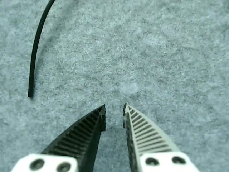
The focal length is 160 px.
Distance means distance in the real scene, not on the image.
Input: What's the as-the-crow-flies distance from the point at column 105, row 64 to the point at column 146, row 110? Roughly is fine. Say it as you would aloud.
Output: Two inches.
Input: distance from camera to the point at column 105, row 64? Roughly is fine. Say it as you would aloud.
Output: Six inches.
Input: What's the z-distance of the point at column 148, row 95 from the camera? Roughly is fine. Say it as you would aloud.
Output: Five inches.
